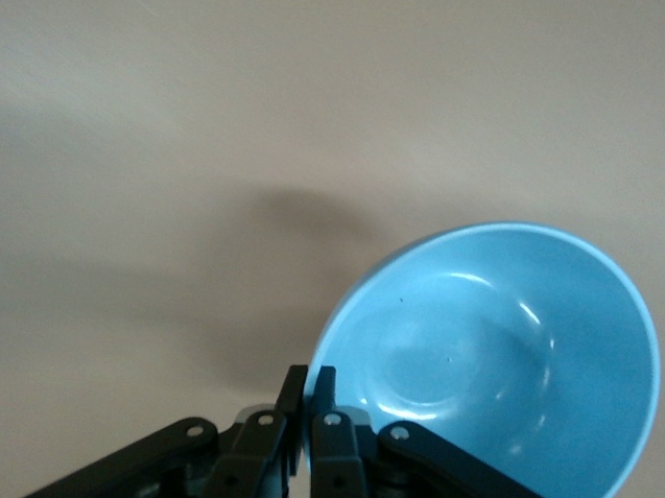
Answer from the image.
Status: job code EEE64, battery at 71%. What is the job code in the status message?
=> The job code is EEE64.
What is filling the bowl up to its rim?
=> Nothing; the bowl looks empty.
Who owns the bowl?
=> The photo can't show who owns it.
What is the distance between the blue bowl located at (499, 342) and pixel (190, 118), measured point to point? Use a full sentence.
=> The straight-line distance between the blue bowl located at (499, 342) and pixel (190, 118) is 20 centimetres.
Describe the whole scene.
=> A black gripper at the bottom of the view is holding a light blue bowl by its rim. The bowl is tilted so its shiny inside faces the camera. Behind it is a plain, pale surface with soft shadows.
